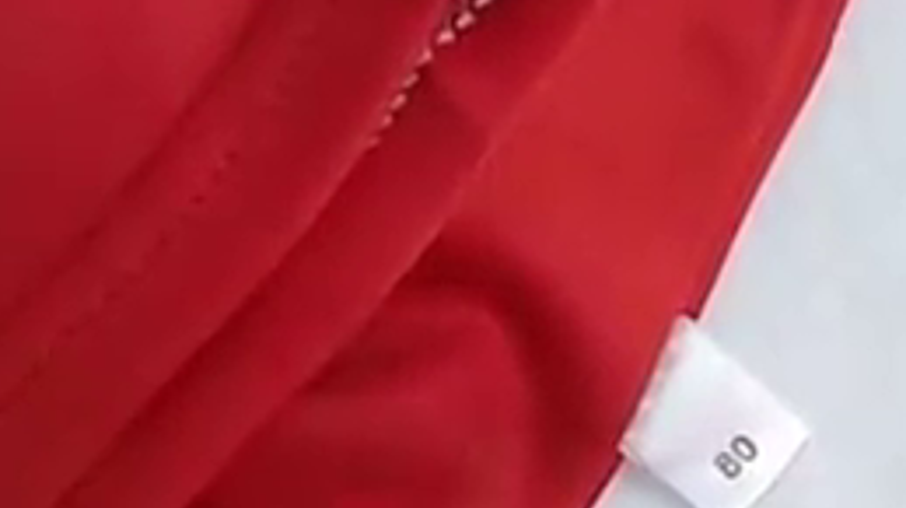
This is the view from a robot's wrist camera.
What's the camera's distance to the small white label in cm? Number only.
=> 16.1
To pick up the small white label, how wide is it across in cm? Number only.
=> 1.6
